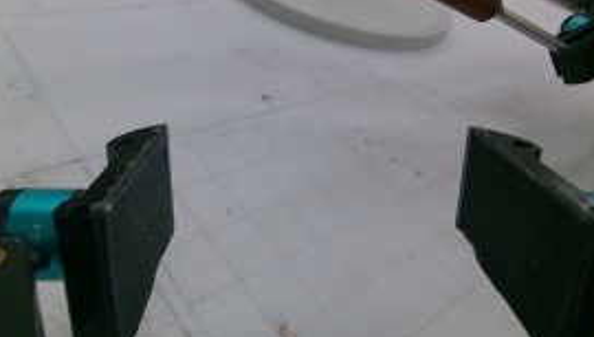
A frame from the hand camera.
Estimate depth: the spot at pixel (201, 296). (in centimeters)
16.1

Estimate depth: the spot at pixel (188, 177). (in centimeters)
20.0

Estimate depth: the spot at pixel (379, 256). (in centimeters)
19.7

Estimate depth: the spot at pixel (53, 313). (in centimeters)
13.4

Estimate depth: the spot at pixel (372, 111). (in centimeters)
28.1

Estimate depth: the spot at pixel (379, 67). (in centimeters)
32.7

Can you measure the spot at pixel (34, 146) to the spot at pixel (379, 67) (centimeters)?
22.3

